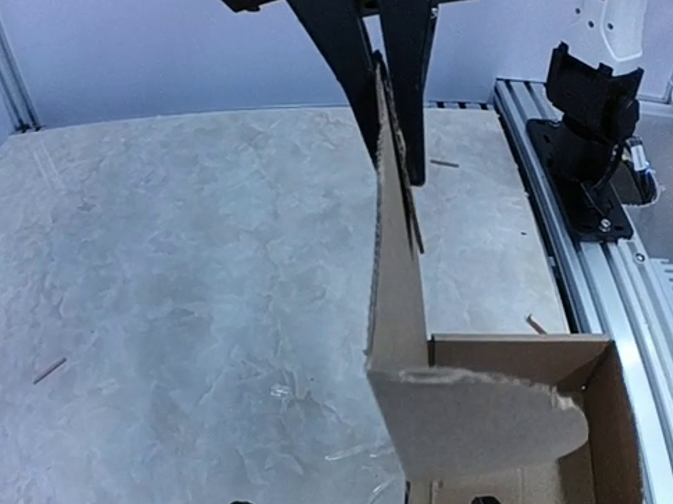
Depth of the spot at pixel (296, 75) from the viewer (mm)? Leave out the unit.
646

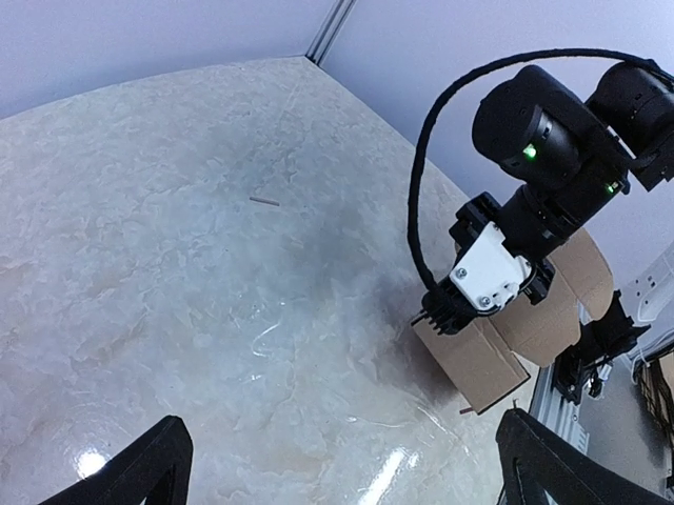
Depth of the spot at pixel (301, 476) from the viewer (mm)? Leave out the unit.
261

